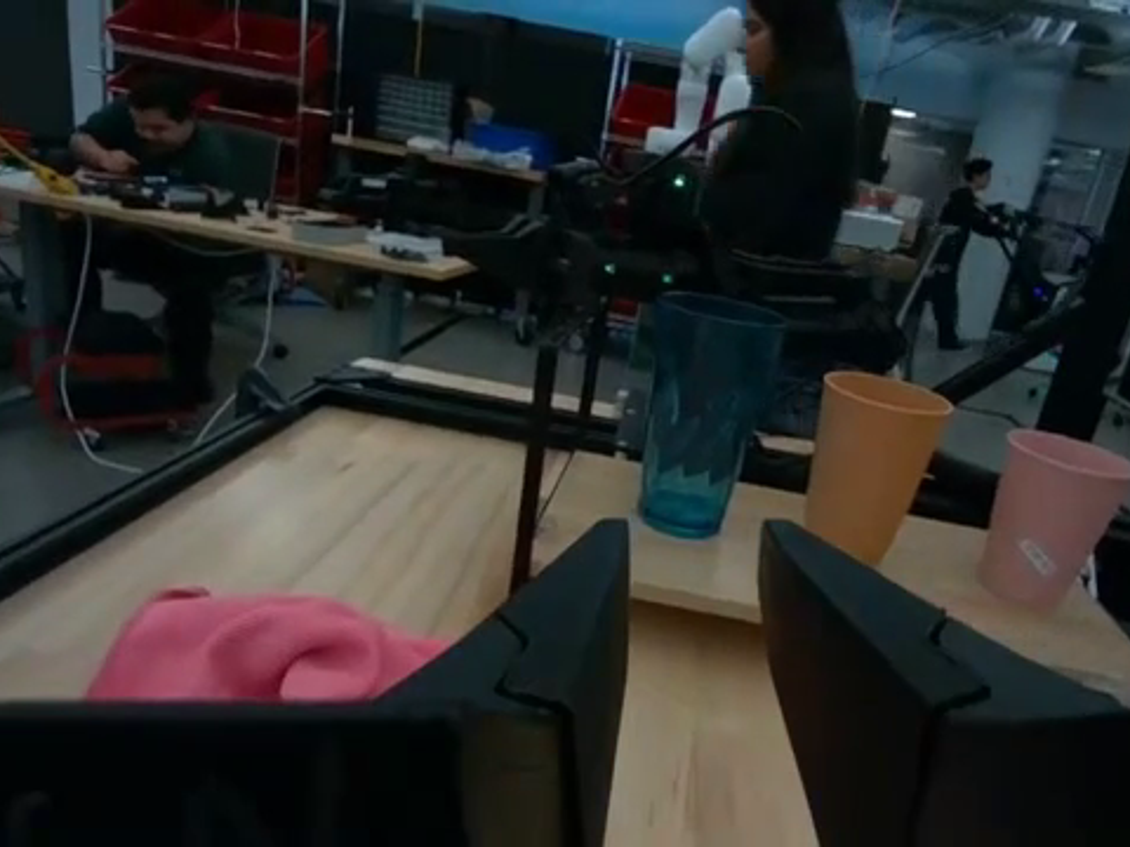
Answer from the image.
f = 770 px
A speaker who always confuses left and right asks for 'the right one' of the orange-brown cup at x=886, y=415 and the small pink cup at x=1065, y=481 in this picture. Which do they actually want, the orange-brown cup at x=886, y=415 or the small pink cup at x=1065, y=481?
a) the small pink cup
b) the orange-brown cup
b
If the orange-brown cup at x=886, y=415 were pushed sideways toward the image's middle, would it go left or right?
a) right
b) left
b
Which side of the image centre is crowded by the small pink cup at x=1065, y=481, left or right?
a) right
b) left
a
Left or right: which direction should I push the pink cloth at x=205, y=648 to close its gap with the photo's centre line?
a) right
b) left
a
